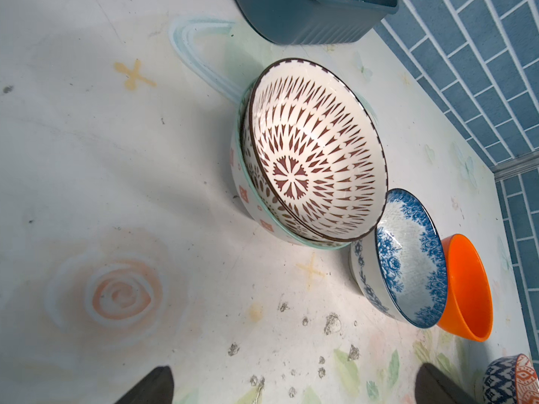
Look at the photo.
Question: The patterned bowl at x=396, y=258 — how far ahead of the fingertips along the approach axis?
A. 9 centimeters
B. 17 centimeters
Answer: B. 17 centimeters

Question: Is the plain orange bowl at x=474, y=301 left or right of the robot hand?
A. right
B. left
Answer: A. right

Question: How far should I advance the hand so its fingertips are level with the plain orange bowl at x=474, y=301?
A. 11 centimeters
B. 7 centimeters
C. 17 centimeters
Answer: C. 17 centimeters

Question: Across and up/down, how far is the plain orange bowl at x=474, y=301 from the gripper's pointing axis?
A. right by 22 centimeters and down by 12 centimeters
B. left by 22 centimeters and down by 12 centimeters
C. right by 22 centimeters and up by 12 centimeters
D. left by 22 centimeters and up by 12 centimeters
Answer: A. right by 22 centimeters and down by 12 centimeters

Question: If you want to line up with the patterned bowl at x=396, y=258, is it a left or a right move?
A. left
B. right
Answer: B. right

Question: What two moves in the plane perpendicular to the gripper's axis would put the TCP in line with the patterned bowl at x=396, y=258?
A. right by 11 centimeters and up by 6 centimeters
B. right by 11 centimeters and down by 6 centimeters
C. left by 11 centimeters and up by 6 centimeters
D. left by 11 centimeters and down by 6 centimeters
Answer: B. right by 11 centimeters and down by 6 centimeters

